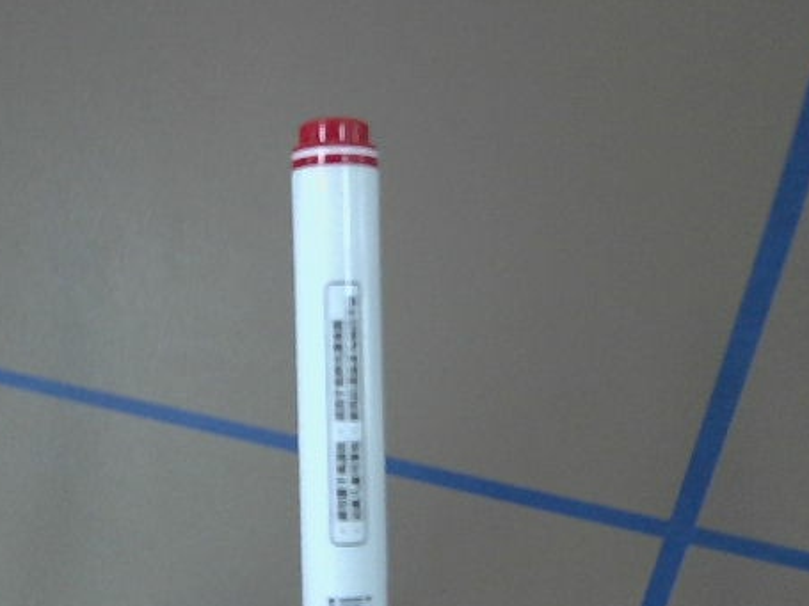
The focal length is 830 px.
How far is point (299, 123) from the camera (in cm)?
33.1
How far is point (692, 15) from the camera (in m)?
0.277
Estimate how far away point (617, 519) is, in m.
0.361
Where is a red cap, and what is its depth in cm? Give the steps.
Location: (328, 130)
Edges: (300, 133), (368, 131)
Span in pixels = √((368 - 300)² + (133 - 131)²) = 68 px
Actual span ≈ 1.1 cm
Distance = focal length × actual span / span in pixels = 830 × 1.1 / 68 = 13.4 cm
